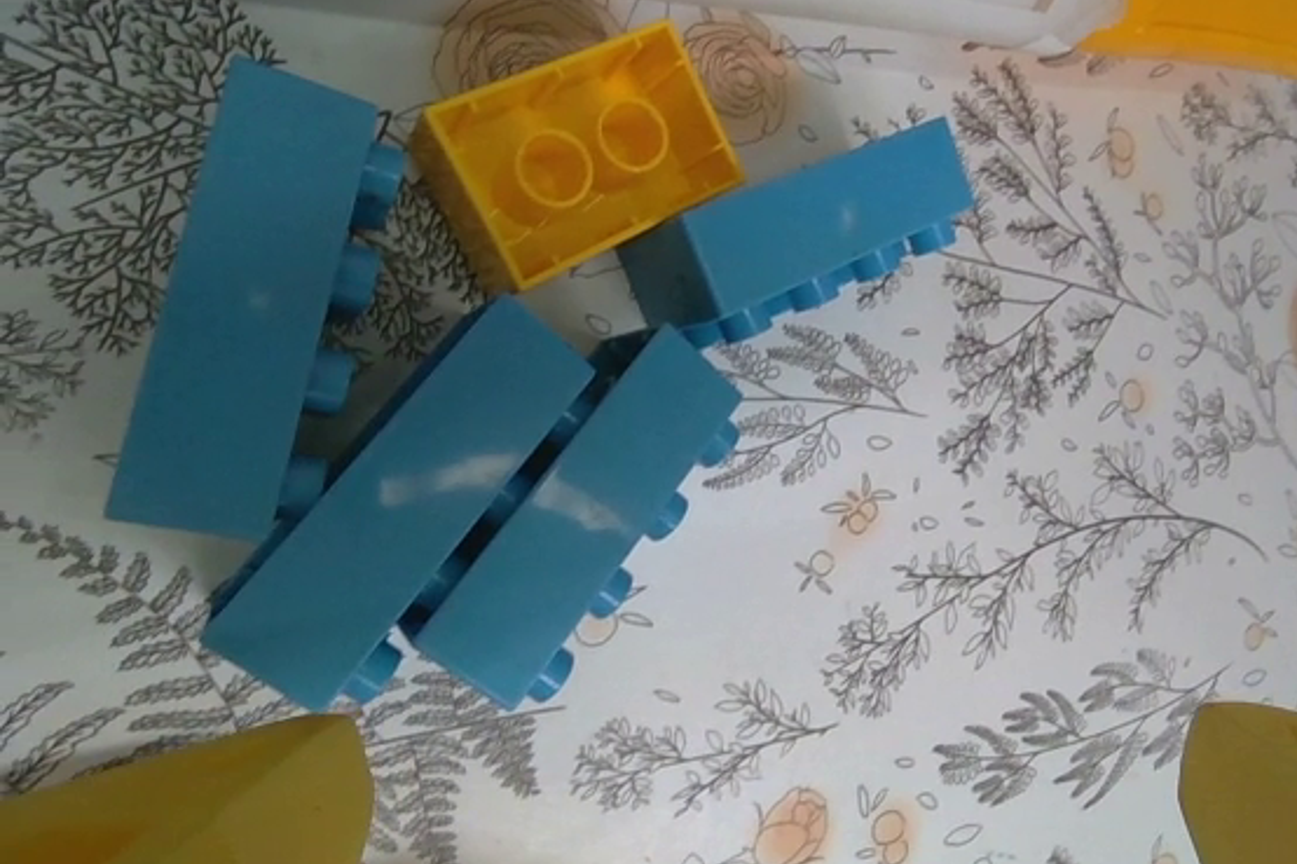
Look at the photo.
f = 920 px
Stitching this image onto the right end of a panorama, would the long blue lego near (293, 172) sit nearer the stitch line than the far edge? Answer in JSON.

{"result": "yes"}

Suppose a detector swapped the horizontal pixel positions of the orange-yellow lego near (558, 160) and the long blue lego near (293, 172), with x growing rightward. Would the x-value it gives the orange-yellow lego near (558, 160) be too small or too large? Answer in JSON.

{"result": "too small"}

